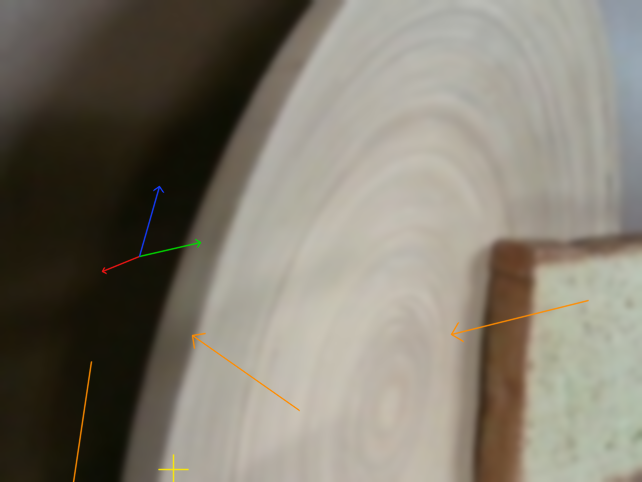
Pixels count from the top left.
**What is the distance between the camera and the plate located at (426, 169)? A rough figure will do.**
about 26 centimeters

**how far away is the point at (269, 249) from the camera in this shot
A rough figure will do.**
about 17 centimeters

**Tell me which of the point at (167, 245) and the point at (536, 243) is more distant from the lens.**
the point at (536, 243)

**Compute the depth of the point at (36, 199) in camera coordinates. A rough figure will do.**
about 16 centimeters

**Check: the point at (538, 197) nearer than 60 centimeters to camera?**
yep

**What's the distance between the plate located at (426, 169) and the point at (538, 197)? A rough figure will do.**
about 9 centimeters

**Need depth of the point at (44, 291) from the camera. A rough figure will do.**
about 16 centimeters

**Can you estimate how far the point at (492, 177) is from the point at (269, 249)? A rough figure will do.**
about 15 centimeters

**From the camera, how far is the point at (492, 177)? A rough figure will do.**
about 30 centimeters

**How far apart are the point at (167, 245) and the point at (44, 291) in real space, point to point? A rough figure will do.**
about 4 centimeters

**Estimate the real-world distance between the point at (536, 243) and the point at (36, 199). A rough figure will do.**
about 21 centimeters

